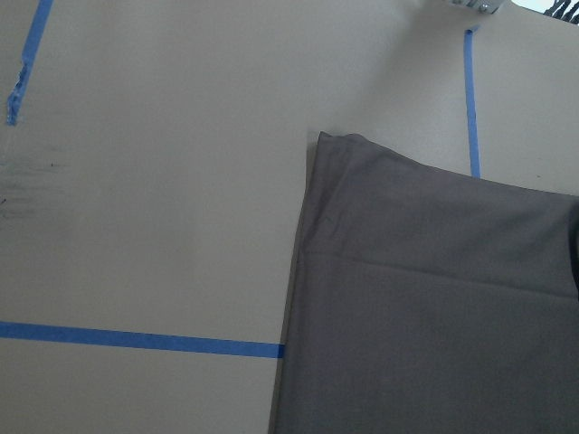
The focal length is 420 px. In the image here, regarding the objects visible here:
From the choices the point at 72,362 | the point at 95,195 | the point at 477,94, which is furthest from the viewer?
the point at 477,94

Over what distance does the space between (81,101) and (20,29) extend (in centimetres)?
7.9

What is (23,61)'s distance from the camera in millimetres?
325

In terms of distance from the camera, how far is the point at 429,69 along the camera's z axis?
42.5cm

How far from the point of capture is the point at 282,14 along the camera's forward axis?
1.308 ft

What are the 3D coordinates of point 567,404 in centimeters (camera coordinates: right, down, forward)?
(23.4, 15.6, 35.3)

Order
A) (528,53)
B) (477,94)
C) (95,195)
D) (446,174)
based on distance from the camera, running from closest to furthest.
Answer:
(95,195), (446,174), (477,94), (528,53)

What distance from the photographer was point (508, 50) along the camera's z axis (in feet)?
1.511

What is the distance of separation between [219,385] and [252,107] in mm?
225

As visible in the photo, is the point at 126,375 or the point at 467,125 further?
the point at 467,125

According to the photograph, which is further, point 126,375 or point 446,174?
point 446,174

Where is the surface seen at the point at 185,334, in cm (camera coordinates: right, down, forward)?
(-7.4, 8.2, 29.8)

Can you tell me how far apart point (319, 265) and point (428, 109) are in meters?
0.197

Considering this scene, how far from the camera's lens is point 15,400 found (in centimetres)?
26.3

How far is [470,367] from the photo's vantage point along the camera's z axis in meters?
0.341

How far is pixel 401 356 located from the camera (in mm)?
330

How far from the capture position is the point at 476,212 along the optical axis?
15.37 inches

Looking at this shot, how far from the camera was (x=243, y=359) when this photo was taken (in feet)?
0.996

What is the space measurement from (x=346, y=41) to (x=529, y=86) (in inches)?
8.32

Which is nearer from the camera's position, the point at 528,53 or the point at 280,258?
the point at 280,258

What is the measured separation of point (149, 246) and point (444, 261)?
0.244 meters

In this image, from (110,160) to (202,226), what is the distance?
0.085 meters

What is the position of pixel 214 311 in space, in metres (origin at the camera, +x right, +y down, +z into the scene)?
(-0.055, 0.067, 0.308)
